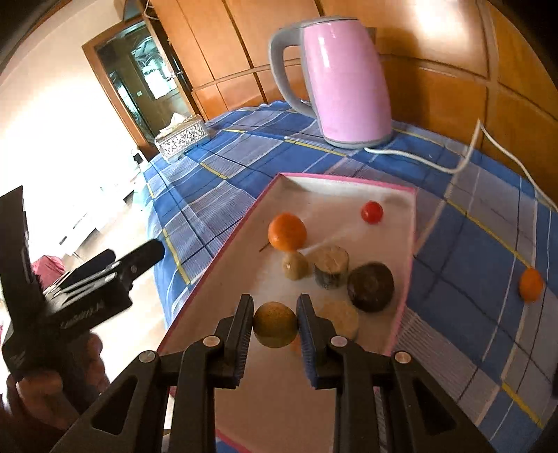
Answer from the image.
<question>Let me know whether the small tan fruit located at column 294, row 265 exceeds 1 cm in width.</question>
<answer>yes</answer>
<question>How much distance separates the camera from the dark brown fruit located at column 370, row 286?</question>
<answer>16 cm</answer>
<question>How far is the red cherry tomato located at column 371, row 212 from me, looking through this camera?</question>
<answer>22 cm</answer>
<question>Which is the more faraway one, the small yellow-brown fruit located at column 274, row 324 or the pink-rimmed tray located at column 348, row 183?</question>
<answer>the pink-rimmed tray</answer>
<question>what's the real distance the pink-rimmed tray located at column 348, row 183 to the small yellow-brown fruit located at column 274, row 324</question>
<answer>21 cm</answer>
